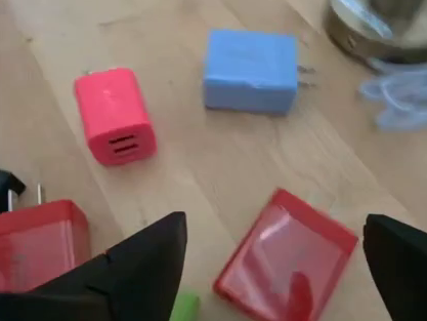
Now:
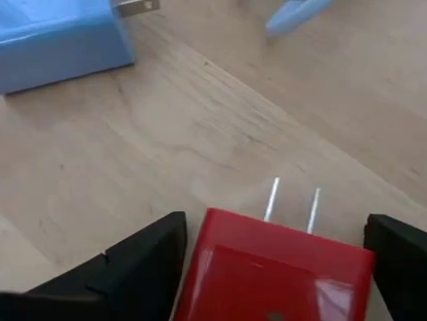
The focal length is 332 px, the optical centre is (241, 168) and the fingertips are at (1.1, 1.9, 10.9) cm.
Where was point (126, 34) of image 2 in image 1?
[296, 99]
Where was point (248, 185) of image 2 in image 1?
[342, 209]
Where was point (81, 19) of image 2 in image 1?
[284, 85]
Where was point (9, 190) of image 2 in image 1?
[198, 162]
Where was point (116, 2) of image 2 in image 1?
[298, 78]
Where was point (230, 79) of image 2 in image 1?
[343, 144]
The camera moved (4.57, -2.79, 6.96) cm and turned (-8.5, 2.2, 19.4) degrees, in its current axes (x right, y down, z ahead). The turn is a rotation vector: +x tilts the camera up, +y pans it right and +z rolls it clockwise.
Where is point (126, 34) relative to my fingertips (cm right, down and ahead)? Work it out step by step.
In image 1: (296, 99)
Lens distortion: small
With the camera's turn undone = (296, 99) rotated by (8.5, -2.2, -19.4) degrees = (250, 34)
Parallax in x = 250 - 126 = 124 px
Pixels from centre = 250 - 241 = 9 px
Depth = (focal length * move right - pixels from centre * move ahead) / parallax = (332 * 4.57 - 9 * 6.96) / 124 = (1517.24 - 62.64) / 124 = 1454.6 / 124 = 11.7 cm
Right of the camera = (x - centre x) * depth / focal length = (126 - 241) * 11.7 / 332 = -4.1 cm
Down from the camera = (y - centre y) * depth / focal length = (34 - 168) * 11.7 / 332 = -4.7 cm
From the fingertips = (right, down, depth) - fingertips = (-4.1, -4.7, 11.7) - (1.1, 1.9, 10.9) = (-5.2, -6.6, 0.8) cm
Between the fingers? no
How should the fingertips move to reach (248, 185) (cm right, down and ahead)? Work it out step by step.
In image 1: (342, 209)
Lens distortion: small
With the camera's turn undone = (342, 209) rotated by (8.5, -2.2, -19.4) degrees = (328, 127)
Parallax in x = 328 - 248 = 80 px
Pixels from centre = 328 - 241 = 87 px
Depth = (focal length * move right - pixels from centre * move ahead) / parallax = (332 * 4.57 - 87 * 6.96) / 80 = (1517.24 - 605.52) / 80 = 911.72 / 80 = 11.4 cm
Right of the camera = (x - centre x) * depth / focal length = (248 - 241) * 11.4 / 332 = 0.2 cm
Down from the camera = (y - centre y) * depth / focal length = (185 - 168) * 11.4 / 332 = 0.6 cm
From the fingertips = (right, down, depth) - fingertips = (0.2, 0.6, 11.4) - (1.1, 1.9, 10.9) = (-0.9, -1.3, 0.5) cm
Between the fingers? maybe
